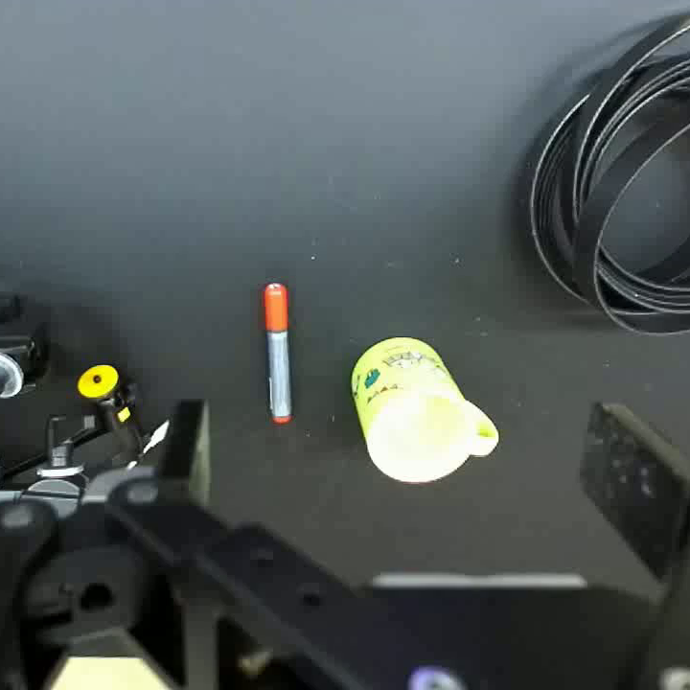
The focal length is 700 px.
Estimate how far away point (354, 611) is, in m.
0.08
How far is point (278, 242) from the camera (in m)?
0.57
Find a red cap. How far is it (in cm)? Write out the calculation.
Pixel: (276, 290)
Edges: (275, 283), (275, 331)
Apparent span = 331 - 283 = 48 px
Actual span ≈ 4.1 cm
Distance = focal length * actual span / apparent span = 700 * 4.1 / 48 = 59.8 cm
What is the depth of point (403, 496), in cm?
70.1
